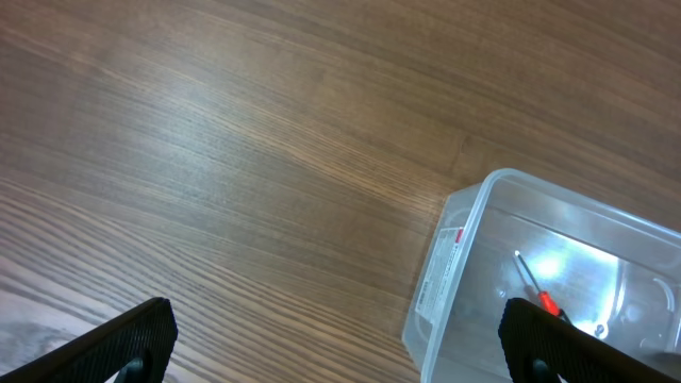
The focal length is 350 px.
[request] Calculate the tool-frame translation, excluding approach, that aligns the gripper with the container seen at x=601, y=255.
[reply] 28.2 cm to the right, 15.2 cm down
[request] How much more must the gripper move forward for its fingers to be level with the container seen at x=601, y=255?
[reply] approximately 23.3 cm
